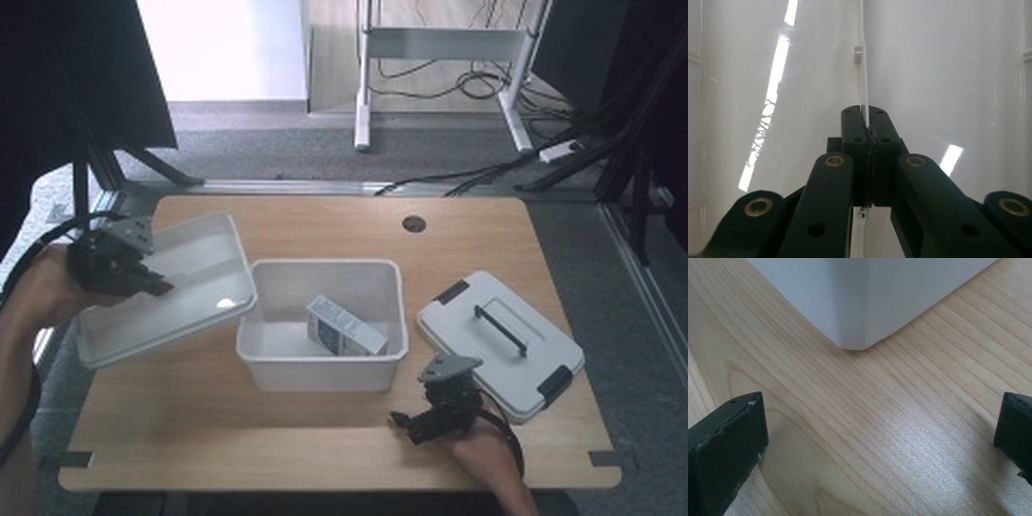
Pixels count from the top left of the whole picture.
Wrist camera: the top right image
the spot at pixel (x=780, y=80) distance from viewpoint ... 177 millimetres
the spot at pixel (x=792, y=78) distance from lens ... 178 millimetres
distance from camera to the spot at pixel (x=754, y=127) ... 177 millimetres
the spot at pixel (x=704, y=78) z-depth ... 175 millimetres
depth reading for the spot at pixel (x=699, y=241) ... 170 millimetres
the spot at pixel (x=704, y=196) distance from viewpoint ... 175 millimetres
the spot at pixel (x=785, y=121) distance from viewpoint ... 177 millimetres
